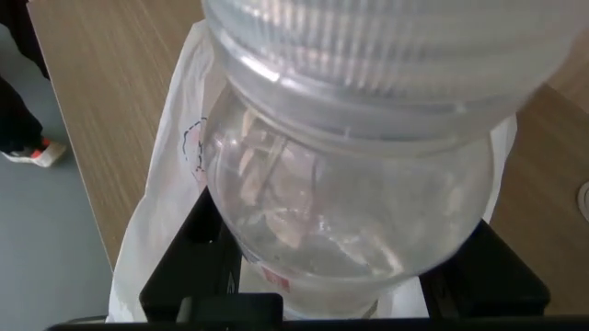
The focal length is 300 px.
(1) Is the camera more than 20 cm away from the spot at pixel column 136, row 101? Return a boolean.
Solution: true
